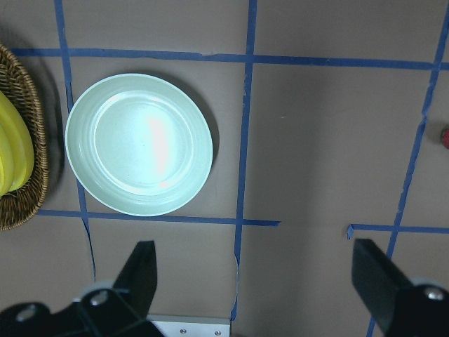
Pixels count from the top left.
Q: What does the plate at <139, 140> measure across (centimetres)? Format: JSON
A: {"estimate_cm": 19.3}
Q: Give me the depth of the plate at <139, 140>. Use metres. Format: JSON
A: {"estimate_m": 0.450}
